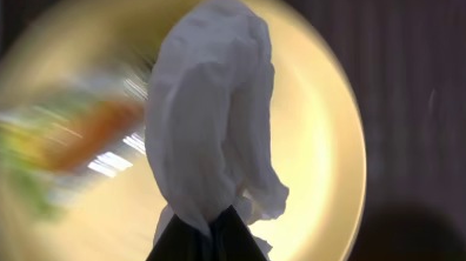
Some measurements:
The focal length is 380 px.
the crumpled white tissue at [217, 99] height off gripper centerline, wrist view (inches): up: 1.3
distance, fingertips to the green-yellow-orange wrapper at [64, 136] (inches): 4.0
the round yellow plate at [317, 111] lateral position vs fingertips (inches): right: 2.3
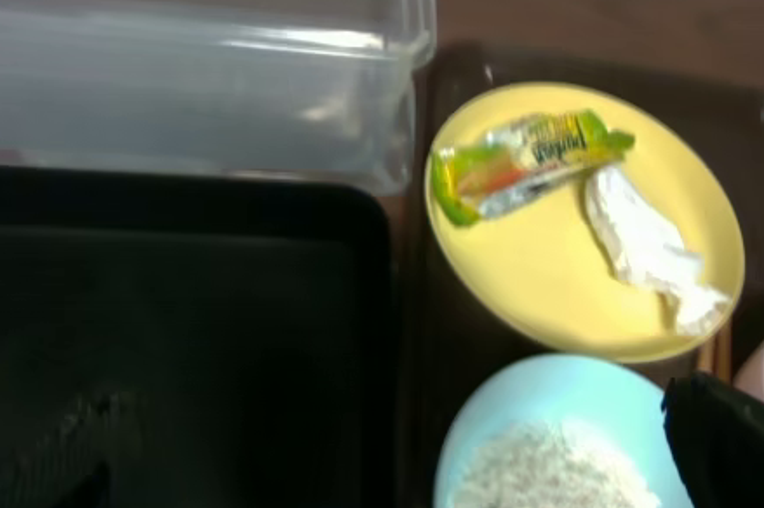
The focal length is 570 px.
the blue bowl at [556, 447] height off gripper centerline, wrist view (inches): down: 5.5
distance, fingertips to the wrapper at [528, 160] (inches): 10.3
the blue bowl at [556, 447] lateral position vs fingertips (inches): right: 2.8
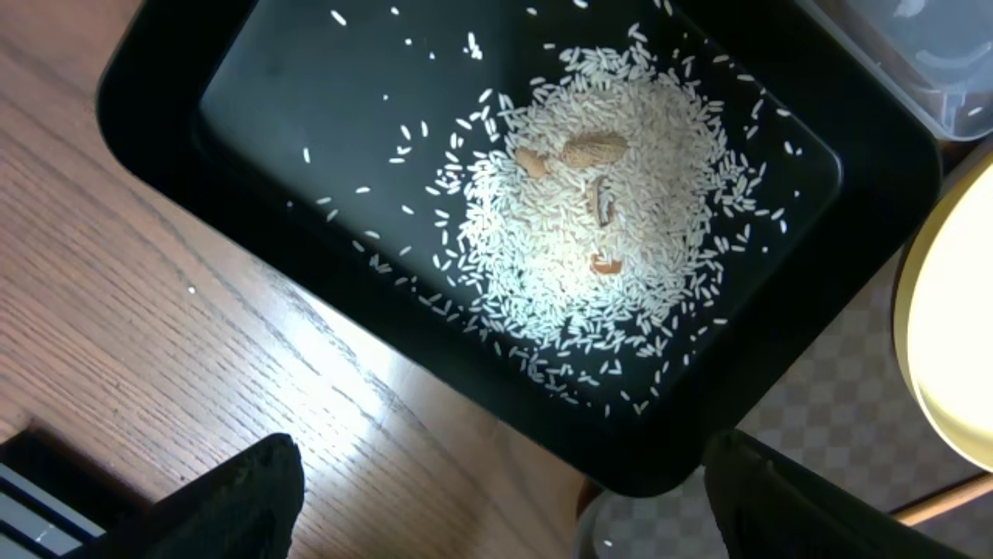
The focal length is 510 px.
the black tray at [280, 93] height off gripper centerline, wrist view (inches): up: 2.0
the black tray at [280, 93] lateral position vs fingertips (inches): left: 3.6
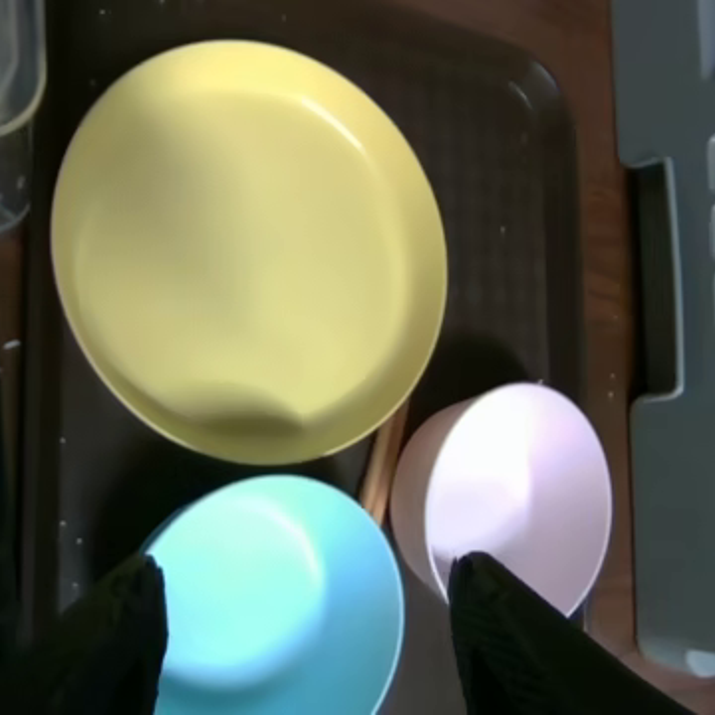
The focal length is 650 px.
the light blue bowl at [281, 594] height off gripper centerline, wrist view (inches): down: 6.1
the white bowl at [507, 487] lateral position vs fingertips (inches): right: 4.5
